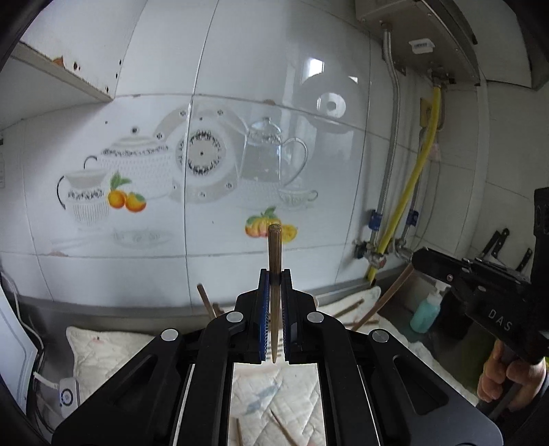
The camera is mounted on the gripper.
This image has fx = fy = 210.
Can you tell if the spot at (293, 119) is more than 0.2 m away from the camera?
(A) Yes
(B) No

A

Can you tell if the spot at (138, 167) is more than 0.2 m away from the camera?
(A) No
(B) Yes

B

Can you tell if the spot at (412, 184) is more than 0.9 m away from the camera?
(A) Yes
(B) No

B

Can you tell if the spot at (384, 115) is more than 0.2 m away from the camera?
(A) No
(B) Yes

B

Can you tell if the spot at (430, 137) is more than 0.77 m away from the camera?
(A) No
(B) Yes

A

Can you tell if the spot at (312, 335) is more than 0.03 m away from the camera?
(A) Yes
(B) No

A

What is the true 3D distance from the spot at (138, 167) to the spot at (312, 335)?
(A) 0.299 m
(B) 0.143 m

A

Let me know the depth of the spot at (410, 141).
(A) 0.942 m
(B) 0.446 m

B

